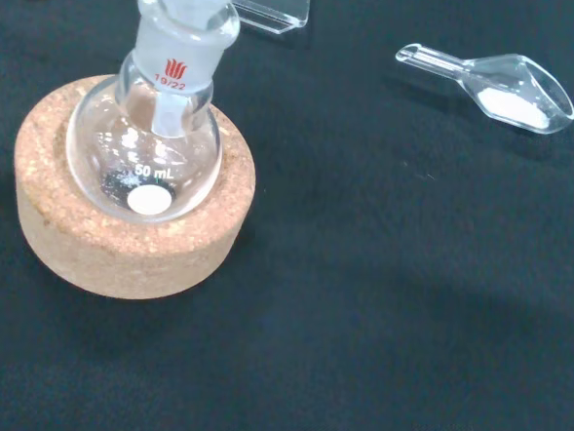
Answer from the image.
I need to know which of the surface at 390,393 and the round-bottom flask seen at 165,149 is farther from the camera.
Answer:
The surface at 390,393 is farther.
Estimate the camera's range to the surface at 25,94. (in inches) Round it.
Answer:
It's 9 inches away.
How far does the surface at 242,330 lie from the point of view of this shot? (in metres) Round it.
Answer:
It's about 0.21 metres away.
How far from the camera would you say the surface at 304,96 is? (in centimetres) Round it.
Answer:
The surface at 304,96 sits about 29 centimetres away.
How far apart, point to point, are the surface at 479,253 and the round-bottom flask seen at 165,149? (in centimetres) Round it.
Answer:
Roughly 16 centimetres in a straight line.
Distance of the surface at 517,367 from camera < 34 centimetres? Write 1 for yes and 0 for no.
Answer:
1
